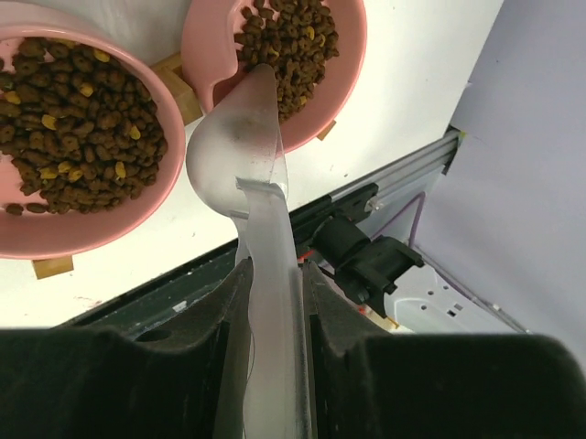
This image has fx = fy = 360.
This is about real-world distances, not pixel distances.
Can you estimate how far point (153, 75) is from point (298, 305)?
A string stretched from point (298, 305) to point (153, 75) would measure 13.3 centimeters.
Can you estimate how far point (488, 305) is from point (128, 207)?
A string stretched from point (128, 207) to point (488, 305) would measure 72.8 centimeters.
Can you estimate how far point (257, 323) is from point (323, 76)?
A string stretched from point (323, 76) to point (257, 323) would measure 21.7 centimeters.
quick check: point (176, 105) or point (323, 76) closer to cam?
Of point (323, 76) and point (176, 105), the one nearer the lens is point (176, 105).
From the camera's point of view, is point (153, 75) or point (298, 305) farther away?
Between point (298, 305) and point (153, 75), the greater distance from the camera belongs to point (153, 75).
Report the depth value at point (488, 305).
From the lens, point (488, 305) is about 72.6 centimeters away.
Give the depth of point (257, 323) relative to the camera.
In this image, the depth of point (257, 323) is roughly 12.6 centimeters.
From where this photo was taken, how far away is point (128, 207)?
Relative to the camera, point (128, 207) sits at a depth of 22.9 centimeters.
